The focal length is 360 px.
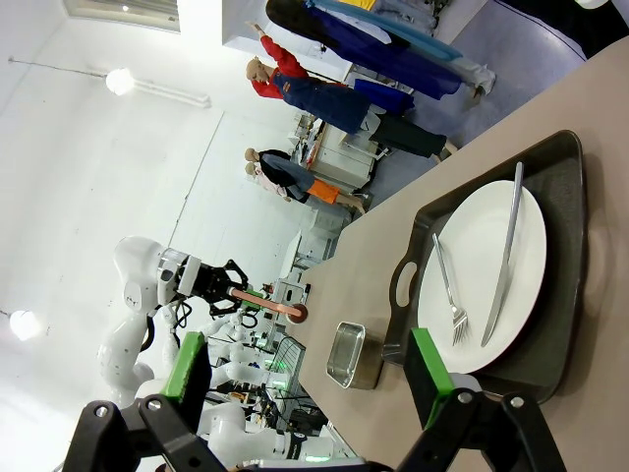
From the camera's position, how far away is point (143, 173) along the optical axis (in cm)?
467.6

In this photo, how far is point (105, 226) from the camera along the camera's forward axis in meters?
4.488

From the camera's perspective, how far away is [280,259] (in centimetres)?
519.8

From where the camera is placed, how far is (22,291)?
3.851m

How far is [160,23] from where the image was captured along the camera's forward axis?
3.561 m

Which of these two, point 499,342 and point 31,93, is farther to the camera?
point 31,93

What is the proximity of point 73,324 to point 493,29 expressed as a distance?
5.853 m

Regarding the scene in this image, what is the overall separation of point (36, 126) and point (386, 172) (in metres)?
4.952

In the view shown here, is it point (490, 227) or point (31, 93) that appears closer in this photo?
point (490, 227)

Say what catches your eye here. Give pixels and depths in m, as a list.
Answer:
- plate (482, 276): 0.430 m

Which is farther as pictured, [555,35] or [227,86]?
[227,86]

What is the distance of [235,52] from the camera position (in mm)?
3698

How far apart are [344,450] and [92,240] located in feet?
15.709

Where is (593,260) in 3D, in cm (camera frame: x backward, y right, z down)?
(-27.4, 26.9, 1.8)

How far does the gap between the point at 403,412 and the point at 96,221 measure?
5.124 meters

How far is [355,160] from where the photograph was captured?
4.240m

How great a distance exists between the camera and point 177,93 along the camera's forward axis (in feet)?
15.418

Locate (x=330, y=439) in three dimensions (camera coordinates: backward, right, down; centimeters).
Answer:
(-105.8, 5.1, 64.7)
